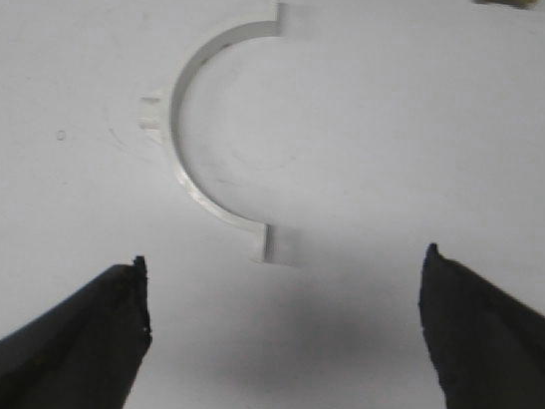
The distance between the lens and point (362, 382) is 27.0 cm.
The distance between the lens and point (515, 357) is 8.1 cm.
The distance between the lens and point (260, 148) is 28.3 cm.
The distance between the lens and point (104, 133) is 28.5 cm.
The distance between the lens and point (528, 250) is 27.5 cm.
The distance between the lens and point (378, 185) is 28.0 cm.
